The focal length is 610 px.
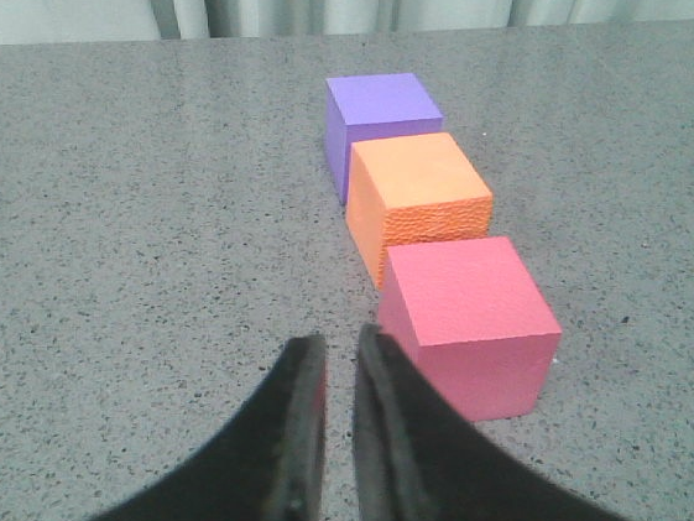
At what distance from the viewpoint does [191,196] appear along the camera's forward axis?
0.394 meters

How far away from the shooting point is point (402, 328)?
0.858 ft

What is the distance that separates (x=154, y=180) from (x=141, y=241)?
6.3cm

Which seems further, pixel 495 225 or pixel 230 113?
pixel 230 113

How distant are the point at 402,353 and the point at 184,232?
0.284 metres

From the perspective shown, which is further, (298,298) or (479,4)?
(479,4)

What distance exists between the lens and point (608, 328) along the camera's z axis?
32.5 centimetres

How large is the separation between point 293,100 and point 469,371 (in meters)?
0.313

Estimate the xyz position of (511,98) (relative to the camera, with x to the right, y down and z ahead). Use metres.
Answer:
(0.139, -0.137, 0.512)

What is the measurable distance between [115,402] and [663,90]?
50.6cm

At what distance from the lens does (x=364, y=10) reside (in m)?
0.598

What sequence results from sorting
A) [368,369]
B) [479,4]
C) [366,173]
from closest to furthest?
[368,369] → [366,173] → [479,4]

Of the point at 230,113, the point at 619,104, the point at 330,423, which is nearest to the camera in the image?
the point at 330,423

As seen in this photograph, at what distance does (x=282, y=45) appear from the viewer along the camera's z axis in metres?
0.571

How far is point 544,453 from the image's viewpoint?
0.271 meters

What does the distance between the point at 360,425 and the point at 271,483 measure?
4.4 centimetres

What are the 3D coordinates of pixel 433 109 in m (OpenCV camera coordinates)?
(0.054, -0.093, 0.373)

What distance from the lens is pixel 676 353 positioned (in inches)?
12.43

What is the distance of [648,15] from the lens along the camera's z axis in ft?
2.227

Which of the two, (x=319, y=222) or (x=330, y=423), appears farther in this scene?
(x=319, y=222)

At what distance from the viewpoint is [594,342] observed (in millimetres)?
319

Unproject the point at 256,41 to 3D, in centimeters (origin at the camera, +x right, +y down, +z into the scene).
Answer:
(-8.7, -21.1, 57.6)

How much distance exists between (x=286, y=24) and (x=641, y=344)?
46.3cm
